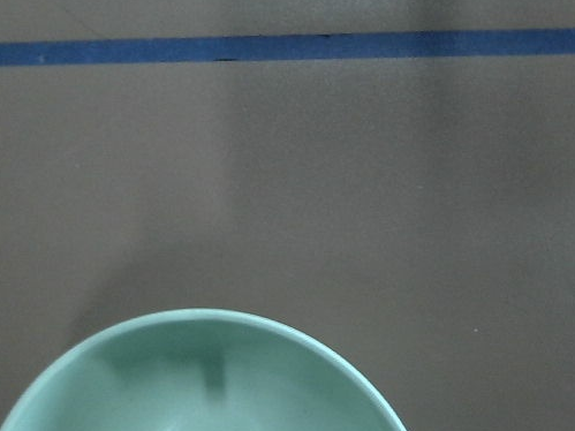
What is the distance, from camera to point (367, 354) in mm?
204

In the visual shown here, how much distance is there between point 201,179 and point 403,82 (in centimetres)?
8.9

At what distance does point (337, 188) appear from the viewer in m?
0.209

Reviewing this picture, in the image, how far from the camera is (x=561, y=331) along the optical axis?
19.6cm

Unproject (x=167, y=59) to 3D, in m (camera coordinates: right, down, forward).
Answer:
(-0.049, -0.063, 0.220)

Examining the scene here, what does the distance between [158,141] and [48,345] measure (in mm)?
94

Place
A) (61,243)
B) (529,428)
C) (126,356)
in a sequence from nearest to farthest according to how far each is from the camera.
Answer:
(126,356) → (529,428) → (61,243)

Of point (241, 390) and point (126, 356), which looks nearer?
point (126, 356)

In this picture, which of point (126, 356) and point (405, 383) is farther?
point (405, 383)

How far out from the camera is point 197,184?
21.6 centimetres

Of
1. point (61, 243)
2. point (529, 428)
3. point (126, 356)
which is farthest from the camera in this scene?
point (61, 243)

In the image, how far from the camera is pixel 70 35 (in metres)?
0.226

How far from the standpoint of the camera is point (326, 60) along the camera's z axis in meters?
0.213

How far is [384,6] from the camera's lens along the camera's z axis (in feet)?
0.693

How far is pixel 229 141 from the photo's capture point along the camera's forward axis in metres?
0.215

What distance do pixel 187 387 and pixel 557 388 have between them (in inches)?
5.44

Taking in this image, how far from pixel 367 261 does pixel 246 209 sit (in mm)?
52

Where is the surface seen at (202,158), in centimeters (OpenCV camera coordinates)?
(-3.4, -2.3, 21.6)

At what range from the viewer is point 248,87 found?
0.707ft

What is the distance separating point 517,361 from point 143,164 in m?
0.166

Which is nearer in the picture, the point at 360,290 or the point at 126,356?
the point at 126,356

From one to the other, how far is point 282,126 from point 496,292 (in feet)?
0.344

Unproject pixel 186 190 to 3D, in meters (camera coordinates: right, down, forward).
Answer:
(-0.041, -0.010, 0.216)
